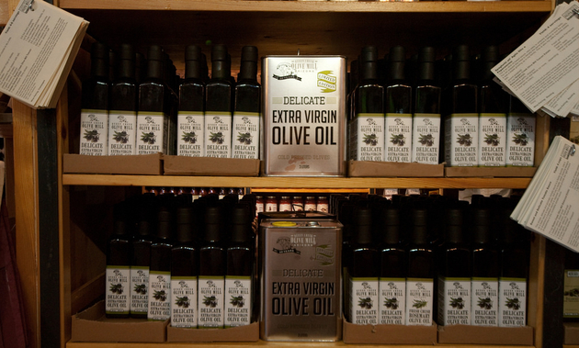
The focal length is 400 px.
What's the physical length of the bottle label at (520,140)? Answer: Roughly 10.2 cm.
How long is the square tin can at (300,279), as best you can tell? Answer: Roughly 24.5 cm.
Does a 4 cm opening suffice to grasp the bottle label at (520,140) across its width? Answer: No.
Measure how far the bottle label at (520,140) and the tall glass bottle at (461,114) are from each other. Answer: Roughly 12.5 cm.
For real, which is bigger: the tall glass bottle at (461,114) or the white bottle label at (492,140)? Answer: The tall glass bottle.
